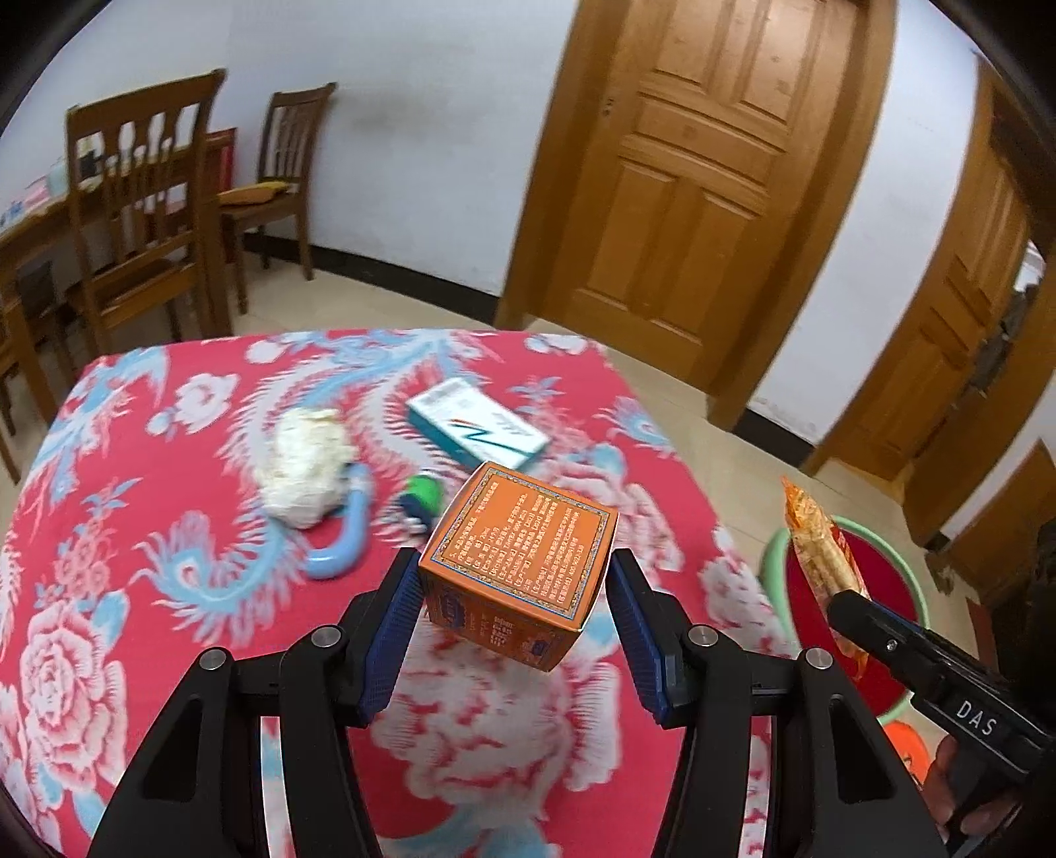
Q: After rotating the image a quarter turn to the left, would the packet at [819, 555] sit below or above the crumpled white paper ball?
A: above
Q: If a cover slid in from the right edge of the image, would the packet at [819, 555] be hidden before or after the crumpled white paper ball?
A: before
